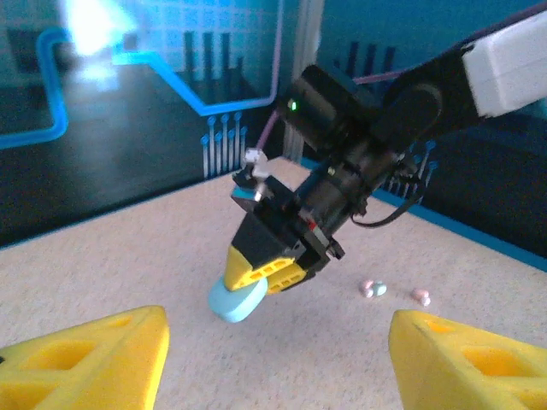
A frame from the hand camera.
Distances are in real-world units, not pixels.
The distance from the spot at pixel (x=208, y=44) to the spot at pixel (x=437, y=272) is 579 mm.
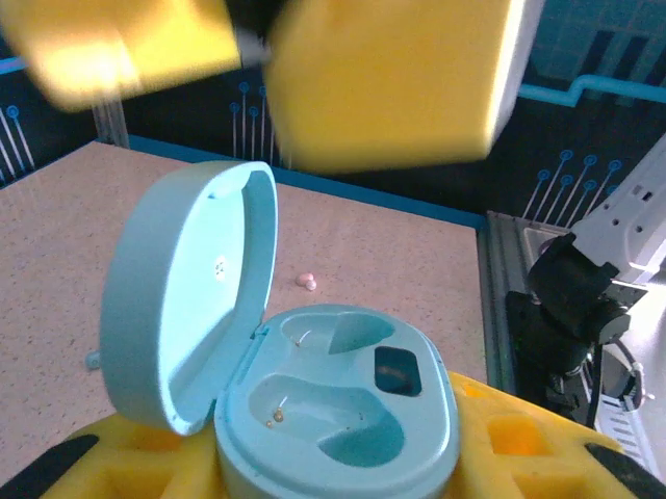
The distance from the spot at pixel (x=312, y=400) to the spot at pixel (x=614, y=319) is 366 mm.
